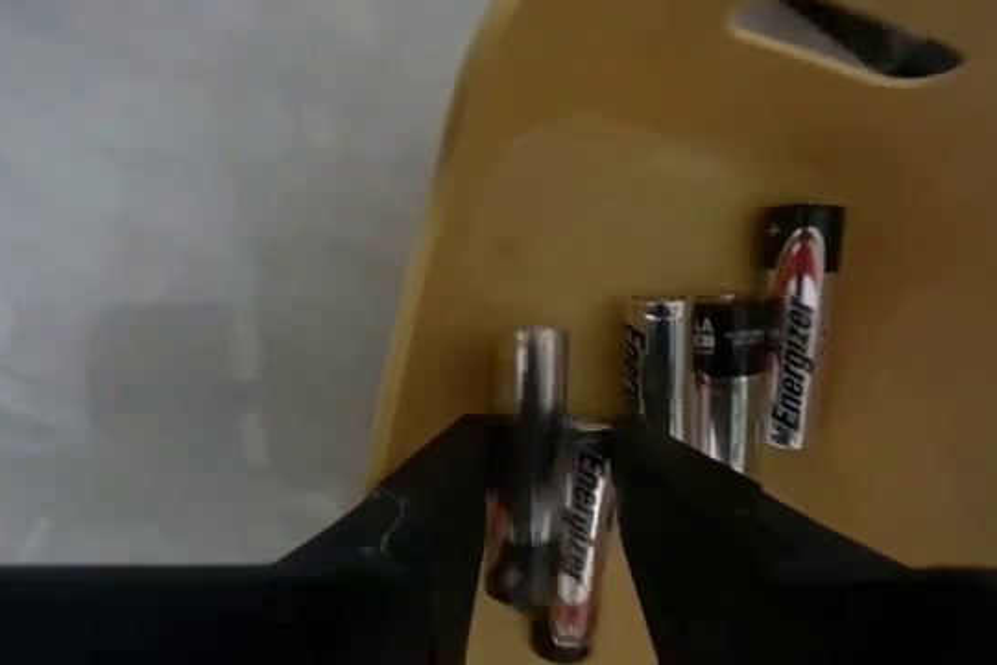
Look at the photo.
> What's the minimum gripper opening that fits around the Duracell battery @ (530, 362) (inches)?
0.4 inches
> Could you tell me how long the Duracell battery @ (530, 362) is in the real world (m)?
0.045 meters
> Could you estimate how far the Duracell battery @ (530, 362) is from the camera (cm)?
9.4 centimeters
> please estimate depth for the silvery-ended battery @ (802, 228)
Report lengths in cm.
11.4 centimeters
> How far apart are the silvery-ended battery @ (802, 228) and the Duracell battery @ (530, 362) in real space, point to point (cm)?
6.2 centimeters
